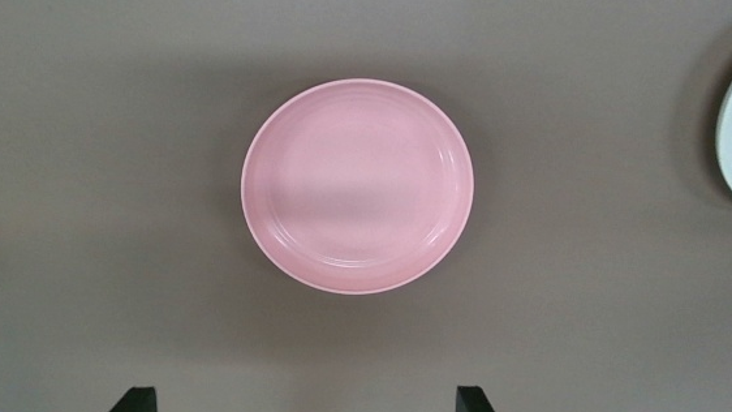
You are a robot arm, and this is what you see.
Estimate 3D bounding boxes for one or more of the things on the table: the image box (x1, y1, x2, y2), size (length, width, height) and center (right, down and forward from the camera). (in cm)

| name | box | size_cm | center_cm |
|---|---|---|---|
| pink plate | [241, 80, 474, 295] | [19.2, 19.0, 1.9] | [-0.8, -1.3, 44.4] |

